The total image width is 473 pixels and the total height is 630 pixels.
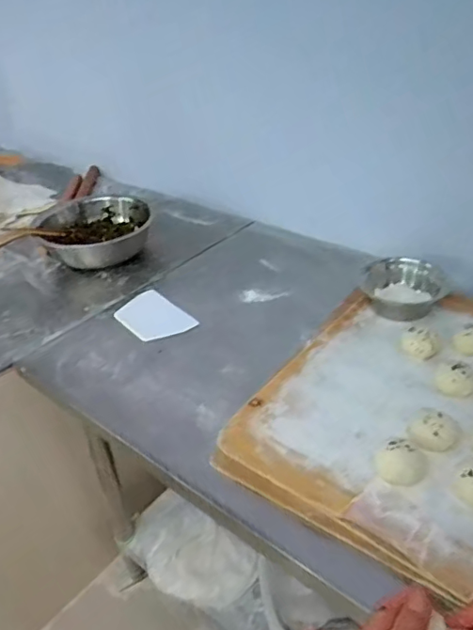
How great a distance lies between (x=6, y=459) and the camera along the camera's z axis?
4.444 feet

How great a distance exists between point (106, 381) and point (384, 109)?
746 millimetres

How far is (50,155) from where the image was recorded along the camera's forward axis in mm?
2384

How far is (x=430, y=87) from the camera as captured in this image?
0.830 m

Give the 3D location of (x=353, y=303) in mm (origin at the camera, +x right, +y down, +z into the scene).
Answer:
(246, -25, 1127)

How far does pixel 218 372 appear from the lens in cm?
105.4

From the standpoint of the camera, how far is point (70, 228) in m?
1.460

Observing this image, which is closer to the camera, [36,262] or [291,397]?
[291,397]

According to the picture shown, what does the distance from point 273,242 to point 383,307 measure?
408 mm

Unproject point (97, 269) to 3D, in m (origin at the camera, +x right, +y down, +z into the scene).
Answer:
(-0.359, -0.119, 1.407)

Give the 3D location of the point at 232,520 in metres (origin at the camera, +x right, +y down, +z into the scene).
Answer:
(-0.005, 0.305, 0.810)

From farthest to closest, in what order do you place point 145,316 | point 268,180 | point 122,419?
point 268,180, point 145,316, point 122,419

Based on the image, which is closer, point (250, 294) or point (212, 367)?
point (212, 367)

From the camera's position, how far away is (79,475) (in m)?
1.455

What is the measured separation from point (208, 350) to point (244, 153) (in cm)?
78.7

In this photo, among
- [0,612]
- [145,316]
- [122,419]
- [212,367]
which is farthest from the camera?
[0,612]

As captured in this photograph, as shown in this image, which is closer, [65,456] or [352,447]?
[352,447]

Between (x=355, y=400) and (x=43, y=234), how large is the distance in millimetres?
944

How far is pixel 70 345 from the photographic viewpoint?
3.744 ft

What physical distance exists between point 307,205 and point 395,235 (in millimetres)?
329

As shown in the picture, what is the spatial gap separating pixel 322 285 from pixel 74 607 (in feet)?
3.499

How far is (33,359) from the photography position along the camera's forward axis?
1138 mm

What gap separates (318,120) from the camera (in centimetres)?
129.5
